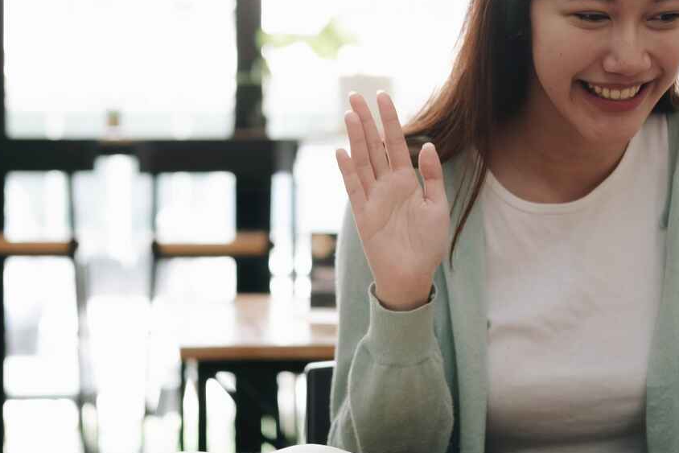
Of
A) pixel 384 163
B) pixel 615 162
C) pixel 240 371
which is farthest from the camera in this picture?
pixel 240 371

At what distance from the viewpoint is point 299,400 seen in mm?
3754

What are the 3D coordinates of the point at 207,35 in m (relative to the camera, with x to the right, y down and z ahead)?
(-0.48, -0.69, 5.42)

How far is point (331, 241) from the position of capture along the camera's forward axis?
362 cm

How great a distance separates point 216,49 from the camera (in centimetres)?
542

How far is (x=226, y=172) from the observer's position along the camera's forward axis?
15.7ft

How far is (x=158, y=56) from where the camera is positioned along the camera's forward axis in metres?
5.43

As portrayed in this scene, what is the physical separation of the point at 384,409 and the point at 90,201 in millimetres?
3918

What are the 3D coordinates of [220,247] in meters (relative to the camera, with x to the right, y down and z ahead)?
(-0.36, 0.06, 4.63)

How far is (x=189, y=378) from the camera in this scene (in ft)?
13.6

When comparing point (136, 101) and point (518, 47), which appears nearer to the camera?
point (518, 47)

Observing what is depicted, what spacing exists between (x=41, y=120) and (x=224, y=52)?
692 millimetres

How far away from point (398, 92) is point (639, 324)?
12.3 ft

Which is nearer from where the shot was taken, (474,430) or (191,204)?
(474,430)

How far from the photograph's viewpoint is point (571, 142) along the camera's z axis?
67.8 inches

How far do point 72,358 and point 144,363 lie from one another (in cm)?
27

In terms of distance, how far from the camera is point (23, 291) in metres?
5.26

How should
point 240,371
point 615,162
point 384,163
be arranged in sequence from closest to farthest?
point 384,163, point 615,162, point 240,371

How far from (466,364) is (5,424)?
13.0ft

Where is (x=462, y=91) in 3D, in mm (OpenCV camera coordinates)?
(141, -154, 1707)

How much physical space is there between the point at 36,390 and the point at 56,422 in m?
0.13

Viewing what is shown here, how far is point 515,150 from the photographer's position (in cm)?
173
